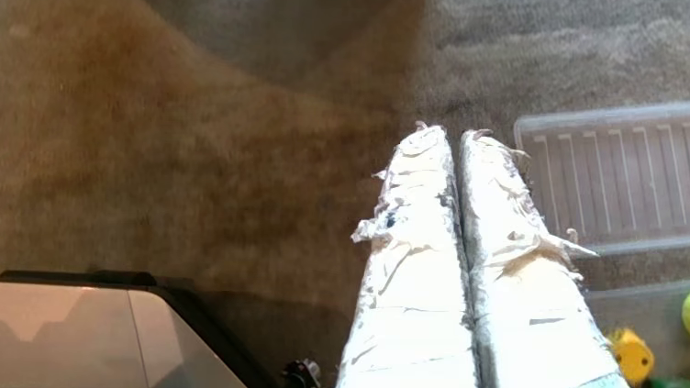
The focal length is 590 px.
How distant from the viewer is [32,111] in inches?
31.81

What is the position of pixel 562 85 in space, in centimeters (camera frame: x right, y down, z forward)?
(28.2, -14.1, 74.2)

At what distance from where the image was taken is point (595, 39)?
746 mm

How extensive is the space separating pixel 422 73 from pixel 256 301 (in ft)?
1.173

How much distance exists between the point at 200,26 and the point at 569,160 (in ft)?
1.684

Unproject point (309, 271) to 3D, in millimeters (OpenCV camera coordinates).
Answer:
(-43, 97, 745)

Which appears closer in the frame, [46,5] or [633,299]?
[633,299]

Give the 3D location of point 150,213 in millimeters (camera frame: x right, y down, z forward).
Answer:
(-245, 24, 775)

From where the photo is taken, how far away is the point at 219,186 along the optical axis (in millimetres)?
770

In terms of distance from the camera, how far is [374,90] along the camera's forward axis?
76.5cm

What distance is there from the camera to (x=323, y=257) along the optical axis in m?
0.745

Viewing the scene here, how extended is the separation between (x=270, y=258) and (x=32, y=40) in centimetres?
43.5

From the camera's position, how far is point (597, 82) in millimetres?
739

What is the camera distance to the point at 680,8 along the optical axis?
0.742m

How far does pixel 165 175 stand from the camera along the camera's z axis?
0.779 metres

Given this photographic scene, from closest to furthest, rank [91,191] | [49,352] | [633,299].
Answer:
1. [49,352]
2. [633,299]
3. [91,191]

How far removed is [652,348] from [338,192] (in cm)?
43.2

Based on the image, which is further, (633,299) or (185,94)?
(185,94)

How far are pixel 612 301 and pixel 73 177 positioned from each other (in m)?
0.698

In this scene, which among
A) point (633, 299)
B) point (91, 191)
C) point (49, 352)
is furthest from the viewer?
point (91, 191)

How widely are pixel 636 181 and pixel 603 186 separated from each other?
43 mm

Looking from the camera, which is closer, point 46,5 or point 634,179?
point 634,179

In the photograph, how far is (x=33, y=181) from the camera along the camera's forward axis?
79.6cm
